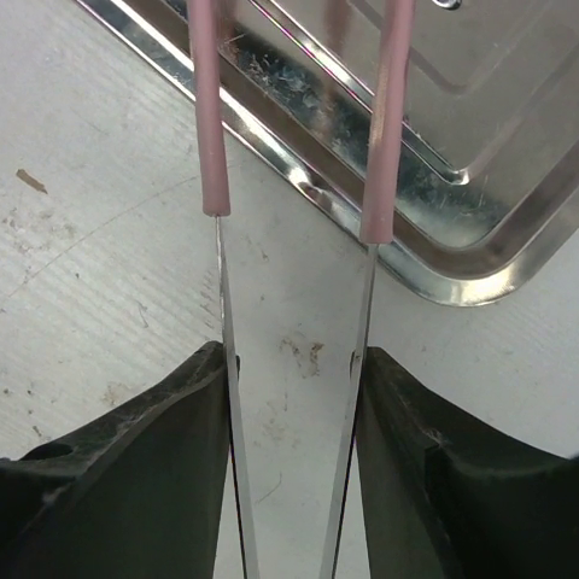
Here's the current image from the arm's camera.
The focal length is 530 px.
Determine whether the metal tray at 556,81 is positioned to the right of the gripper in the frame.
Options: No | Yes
Yes
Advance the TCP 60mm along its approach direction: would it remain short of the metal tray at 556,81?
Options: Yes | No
Yes
